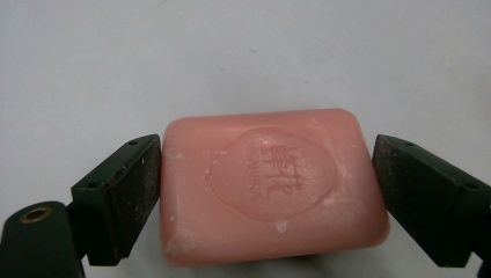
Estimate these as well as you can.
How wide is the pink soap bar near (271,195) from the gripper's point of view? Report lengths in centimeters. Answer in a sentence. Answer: The pink soap bar near (271,195) measures 4.5 centimeters across.
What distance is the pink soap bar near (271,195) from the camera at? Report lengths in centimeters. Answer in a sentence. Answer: In camera coordinates, the pink soap bar near (271,195) has a depth of 7.5 centimeters.
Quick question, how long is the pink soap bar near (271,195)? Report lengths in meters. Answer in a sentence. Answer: The length of the pink soap bar near (271,195) is about 0.069 meters.
